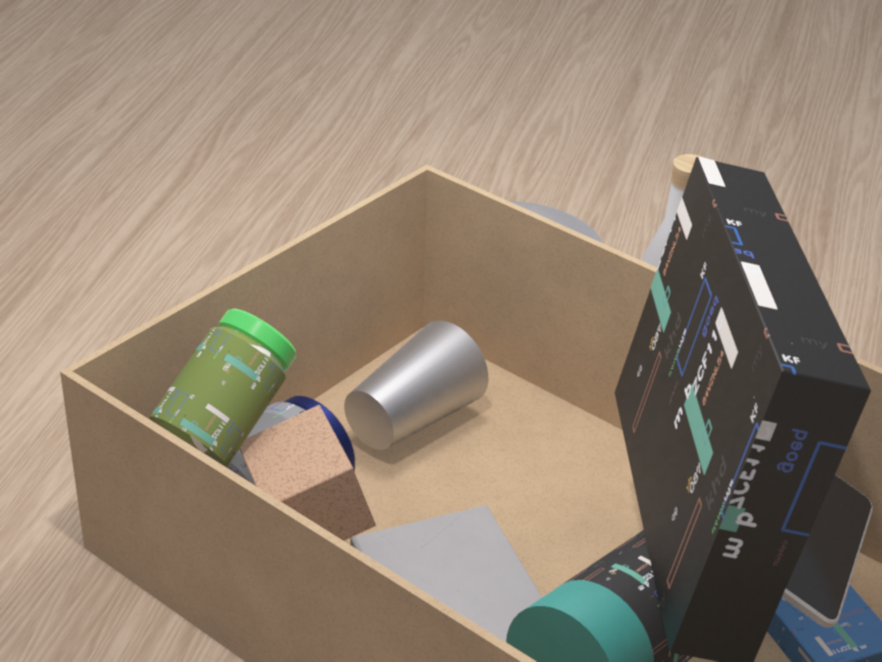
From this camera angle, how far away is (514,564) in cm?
119.6

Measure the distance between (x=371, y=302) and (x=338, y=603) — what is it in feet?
1.378

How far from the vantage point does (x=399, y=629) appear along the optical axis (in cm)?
100.0

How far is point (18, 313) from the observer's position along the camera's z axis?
1490 mm

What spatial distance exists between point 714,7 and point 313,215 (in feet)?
2.372

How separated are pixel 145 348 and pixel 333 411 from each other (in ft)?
0.761

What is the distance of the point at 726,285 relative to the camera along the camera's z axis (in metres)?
1.002

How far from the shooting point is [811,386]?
874 mm

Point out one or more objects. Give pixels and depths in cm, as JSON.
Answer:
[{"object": "jar", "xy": [226, 385], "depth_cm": 111.0}, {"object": "cup", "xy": [418, 386], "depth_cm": 130.9}]

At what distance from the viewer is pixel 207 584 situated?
113.7 centimetres

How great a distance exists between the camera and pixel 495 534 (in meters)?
1.222

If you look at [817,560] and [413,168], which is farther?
[413,168]

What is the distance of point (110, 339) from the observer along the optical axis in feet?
4.793

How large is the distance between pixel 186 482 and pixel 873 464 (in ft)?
1.675

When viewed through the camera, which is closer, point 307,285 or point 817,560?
point 817,560

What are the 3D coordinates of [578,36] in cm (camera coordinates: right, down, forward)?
(17.1, -36.6, 200.5)

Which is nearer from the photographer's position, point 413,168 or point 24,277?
point 24,277

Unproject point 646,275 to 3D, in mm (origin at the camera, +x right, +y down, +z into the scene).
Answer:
(163, -44, 1275)
